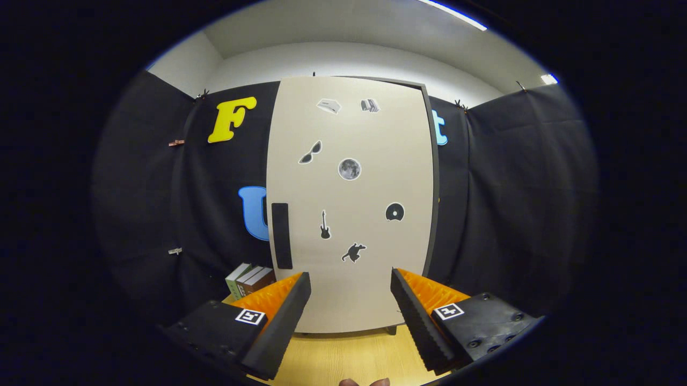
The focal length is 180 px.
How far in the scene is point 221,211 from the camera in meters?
0.666

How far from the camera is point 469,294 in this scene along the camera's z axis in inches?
29.24

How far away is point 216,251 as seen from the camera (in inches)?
25.79

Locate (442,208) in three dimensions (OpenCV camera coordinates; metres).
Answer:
(0.533, 0.057, 0.895)

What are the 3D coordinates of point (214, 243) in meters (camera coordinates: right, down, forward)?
(-0.646, 0.240, 0.651)

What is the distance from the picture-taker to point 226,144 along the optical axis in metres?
0.651

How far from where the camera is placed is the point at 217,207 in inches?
25.94

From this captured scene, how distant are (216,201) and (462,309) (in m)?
0.905

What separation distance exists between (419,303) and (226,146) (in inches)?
36.05

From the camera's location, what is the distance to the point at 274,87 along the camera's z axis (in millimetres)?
661

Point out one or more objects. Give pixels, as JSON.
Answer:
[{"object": "dark vertical handle", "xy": [282, 236]}, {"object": "cabinet door", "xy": [351, 215]}, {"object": "black cloth wall", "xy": [161, 203]}, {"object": "boxes", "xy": [250, 280]}, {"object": "light wooden tabletop", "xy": [349, 359]}]

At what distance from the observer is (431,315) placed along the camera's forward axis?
0.065 m

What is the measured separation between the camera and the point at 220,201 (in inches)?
26.27
